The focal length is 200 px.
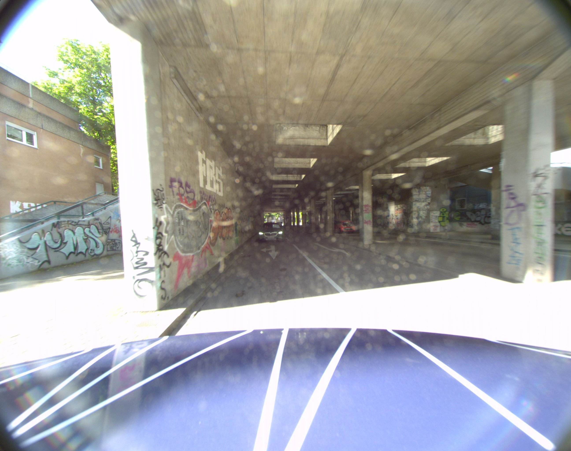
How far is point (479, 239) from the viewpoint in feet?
44.1

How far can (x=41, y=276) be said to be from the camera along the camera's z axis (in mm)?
6423

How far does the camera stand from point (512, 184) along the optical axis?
415 cm

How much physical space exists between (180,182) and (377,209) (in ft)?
81.6

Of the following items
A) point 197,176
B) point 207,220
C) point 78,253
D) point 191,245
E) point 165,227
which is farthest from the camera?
point 78,253

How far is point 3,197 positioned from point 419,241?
2786 centimetres

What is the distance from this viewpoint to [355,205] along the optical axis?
31767mm

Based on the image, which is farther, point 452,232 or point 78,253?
point 452,232

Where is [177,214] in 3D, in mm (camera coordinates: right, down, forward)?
(-2422, -294, 4435)

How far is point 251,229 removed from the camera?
67.0 ft

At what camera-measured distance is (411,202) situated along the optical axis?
18.9 metres

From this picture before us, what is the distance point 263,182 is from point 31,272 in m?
13.0

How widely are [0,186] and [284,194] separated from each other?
21.8m

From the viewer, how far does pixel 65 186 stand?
1693 centimetres

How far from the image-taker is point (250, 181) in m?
16.1

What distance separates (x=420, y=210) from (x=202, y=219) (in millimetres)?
19658

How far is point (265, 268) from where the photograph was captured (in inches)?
287

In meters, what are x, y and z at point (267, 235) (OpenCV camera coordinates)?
(-1.40, 0.55, 14.66)

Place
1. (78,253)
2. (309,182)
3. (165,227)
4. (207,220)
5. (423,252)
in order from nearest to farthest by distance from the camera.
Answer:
(165,227)
(207,220)
(78,253)
(423,252)
(309,182)

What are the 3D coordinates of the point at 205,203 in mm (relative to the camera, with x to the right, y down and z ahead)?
(-2600, -768, 6442)

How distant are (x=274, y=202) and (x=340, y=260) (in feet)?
94.1

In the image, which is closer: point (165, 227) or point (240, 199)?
point (165, 227)

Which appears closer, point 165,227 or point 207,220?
point 165,227
